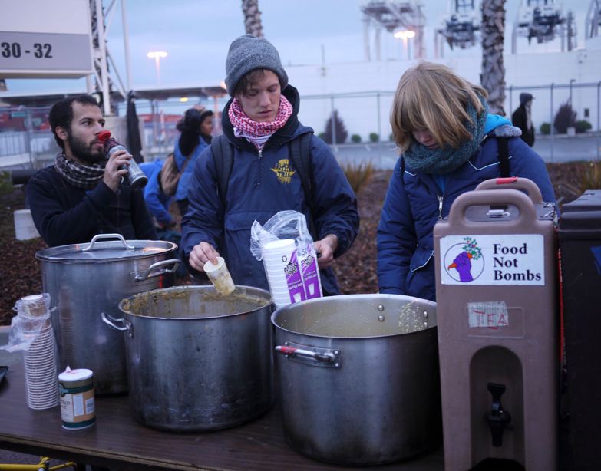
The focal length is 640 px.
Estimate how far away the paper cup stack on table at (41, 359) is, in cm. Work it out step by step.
Opposite edges: (33, 295), (45, 409)
Real span ≈ 36.5 cm
Apparent span = √((45 − 33)² + (409 − 295)²) = 115 px
Distance = focal length × real span ÷ apparent span = 640 × 36.5 ÷ 115 = 203.1 cm
